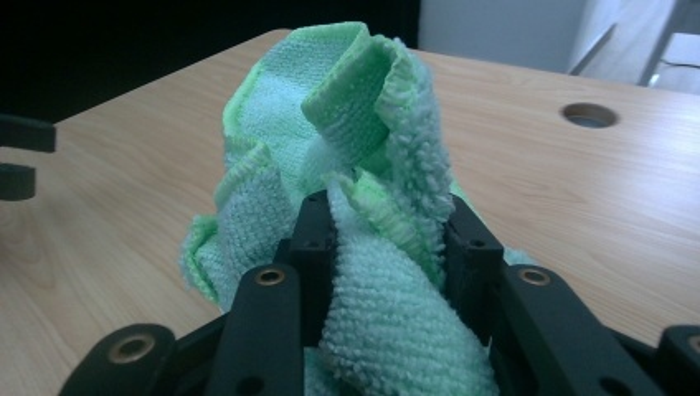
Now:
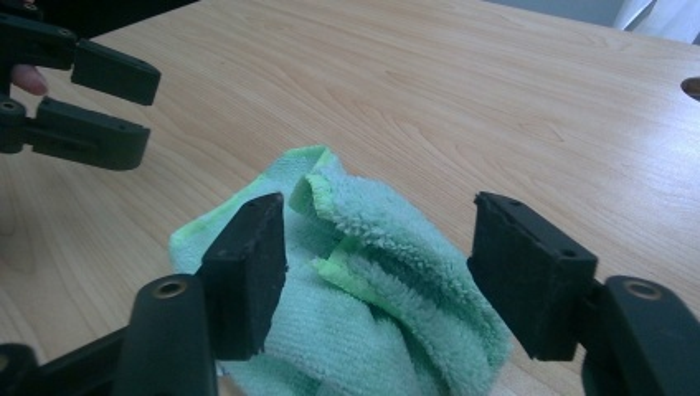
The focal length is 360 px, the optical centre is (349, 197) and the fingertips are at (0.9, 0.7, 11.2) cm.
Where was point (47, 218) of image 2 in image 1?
[60, 246]
